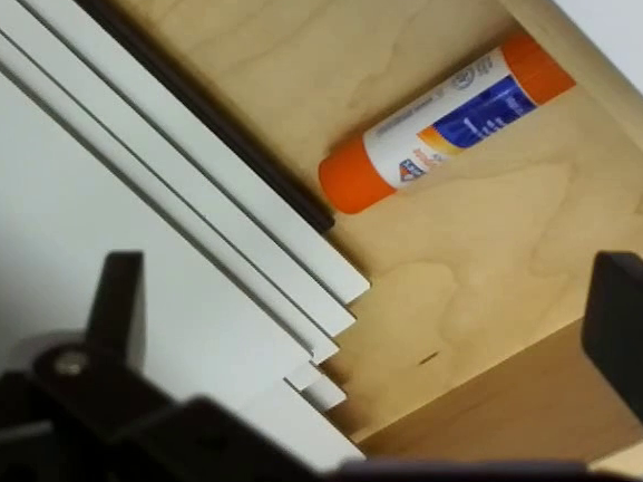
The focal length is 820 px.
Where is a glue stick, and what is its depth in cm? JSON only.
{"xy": [510, 82], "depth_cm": 27.2}
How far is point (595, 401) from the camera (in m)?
0.305
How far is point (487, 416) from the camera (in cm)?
34.5
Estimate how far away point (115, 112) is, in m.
0.342
